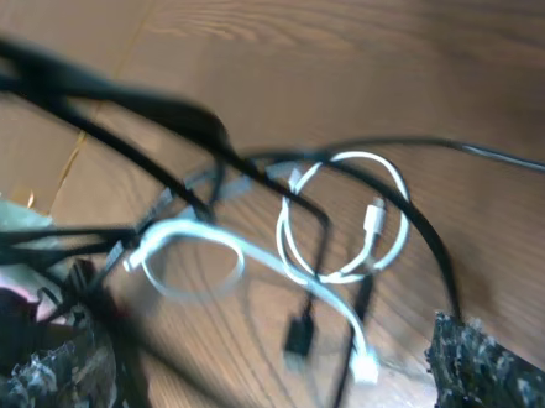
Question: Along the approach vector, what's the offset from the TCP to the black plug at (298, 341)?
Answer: 0.151 m

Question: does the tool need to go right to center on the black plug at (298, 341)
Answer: yes

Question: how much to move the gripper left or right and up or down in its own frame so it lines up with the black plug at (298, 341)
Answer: 0.026 m to the right and 0.125 m down

